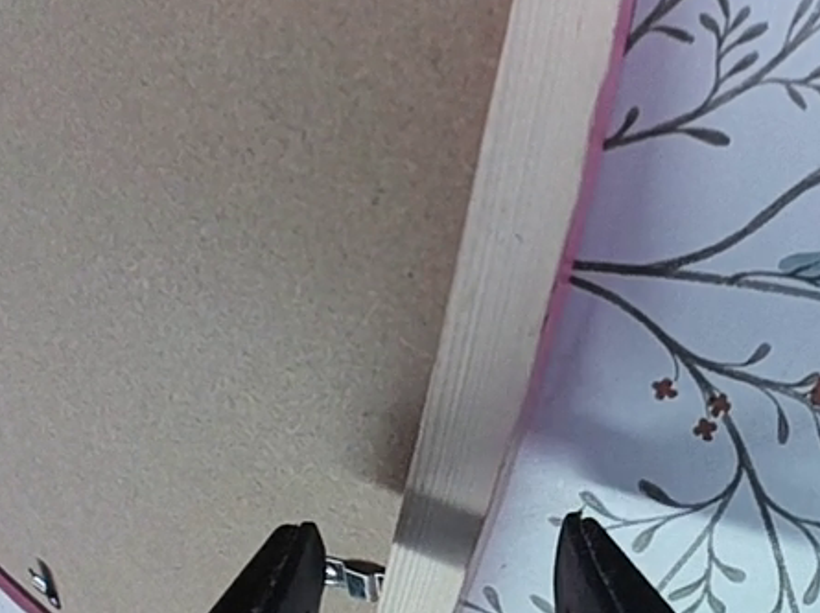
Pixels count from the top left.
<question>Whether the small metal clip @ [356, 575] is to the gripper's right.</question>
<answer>Nope</answer>
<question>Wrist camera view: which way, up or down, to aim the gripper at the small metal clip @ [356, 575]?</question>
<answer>down</answer>
